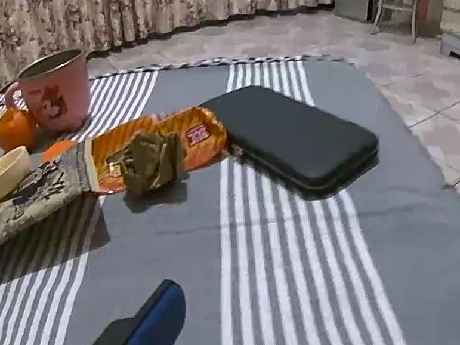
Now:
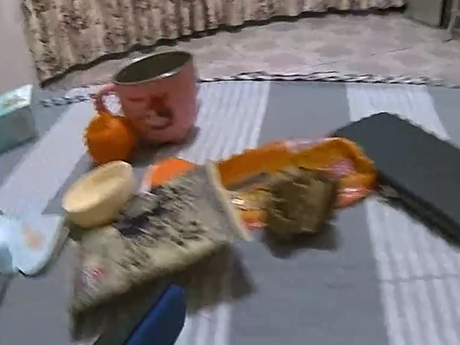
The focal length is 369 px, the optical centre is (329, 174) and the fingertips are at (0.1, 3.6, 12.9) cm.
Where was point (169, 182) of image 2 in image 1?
[55, 158]
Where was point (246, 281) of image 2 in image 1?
[105, 233]
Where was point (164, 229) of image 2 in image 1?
[41, 192]
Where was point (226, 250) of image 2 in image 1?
[94, 210]
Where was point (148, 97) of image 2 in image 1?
[43, 89]
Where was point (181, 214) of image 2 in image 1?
[54, 178]
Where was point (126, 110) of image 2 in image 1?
[28, 103]
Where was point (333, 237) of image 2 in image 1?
[184, 193]
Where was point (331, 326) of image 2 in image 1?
[168, 266]
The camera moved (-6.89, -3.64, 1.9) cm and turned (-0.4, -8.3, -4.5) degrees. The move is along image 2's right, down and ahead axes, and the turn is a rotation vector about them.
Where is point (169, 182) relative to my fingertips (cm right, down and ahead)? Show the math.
Same point in image 1: (55, 158)
Lens distortion: too large to triangulate
Estimated depth ≈ 23.7 cm
Right of the camera ≈ -11.0 cm
Down from the camera ≈ 0.5 cm
From the fingertips = (right, down, depth) − fingertips = (-11.0, 0.5, 23.7) − (0.1, 3.6, 12.9) = (-11.1, -3.1, 10.8) cm
If I closed now, would that point be between the fingertips? no
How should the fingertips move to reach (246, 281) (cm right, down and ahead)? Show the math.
Same point in image 1: (105, 233)
Lens distortion: too large to triangulate
Estimated depth ≈ 20.6 cm
Right of the camera ≈ -4.9 cm
Down from the camera ≈ 6.2 cm
From the fingertips = (right, down, depth) − fingertips = (-4.9, 6.2, 20.6) − (0.1, 3.6, 12.9) = (-5.0, 2.6, 7.7) cm
If I closed now, would that point be between the fingertips? no
